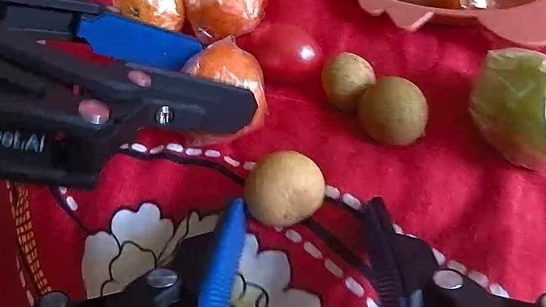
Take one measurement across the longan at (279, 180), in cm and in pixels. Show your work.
Real size ≈ 2.5 cm
Opposite edges: (265, 156), (302, 221)
Size in pixels = √((302 - 265)² + (221 - 156)²) = 75 px
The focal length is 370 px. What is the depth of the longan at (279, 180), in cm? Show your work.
Depth = focal length × real size / size in pixels = 370 × 2.5 / 75 = 12.3 cm
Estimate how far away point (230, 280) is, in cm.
9.3
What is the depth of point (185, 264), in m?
0.087
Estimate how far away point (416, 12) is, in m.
0.162
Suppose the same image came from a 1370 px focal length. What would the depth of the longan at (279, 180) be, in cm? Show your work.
Depth = focal length × real size / size in pixels = 1370 × 2.5 / 75 = 45.7 cm
